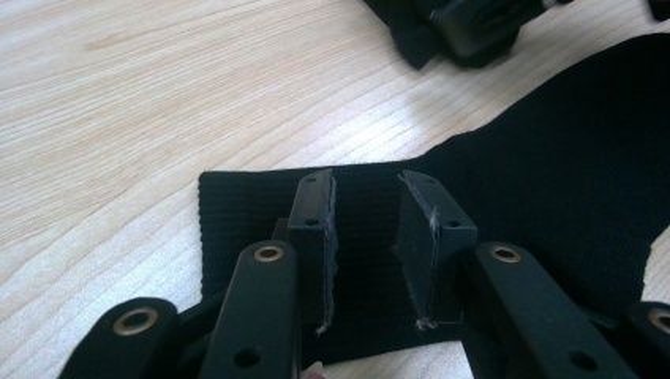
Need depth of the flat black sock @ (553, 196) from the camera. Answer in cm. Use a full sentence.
The camera sees the flat black sock @ (553, 196) at a depth of 14.4 cm.
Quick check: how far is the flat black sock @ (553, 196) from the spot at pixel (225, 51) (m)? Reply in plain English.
Straight-line distance, the flat black sock @ (553, 196) to the spot at pixel (225, 51): 0.173 m.
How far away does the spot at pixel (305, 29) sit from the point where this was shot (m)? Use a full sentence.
In this image, the depth of the spot at pixel (305, 29) is roughly 0.194 m.
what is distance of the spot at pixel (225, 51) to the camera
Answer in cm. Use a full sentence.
The z-distance from the camera to the spot at pixel (225, 51) is 18.2 cm.
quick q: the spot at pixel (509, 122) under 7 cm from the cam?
no
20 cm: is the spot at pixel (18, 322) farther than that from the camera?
no
